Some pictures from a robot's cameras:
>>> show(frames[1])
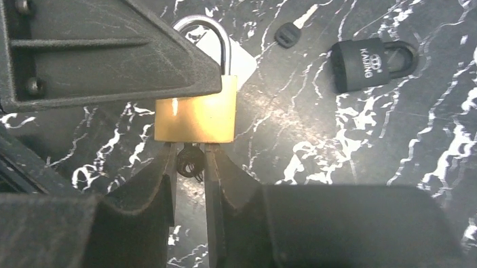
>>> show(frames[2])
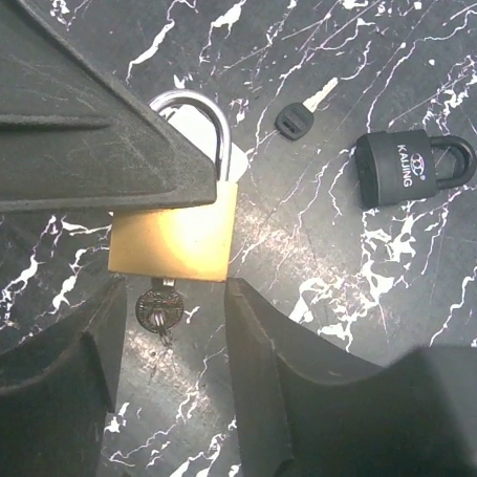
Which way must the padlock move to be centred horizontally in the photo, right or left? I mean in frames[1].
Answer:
Left.
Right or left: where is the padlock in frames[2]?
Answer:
Right.
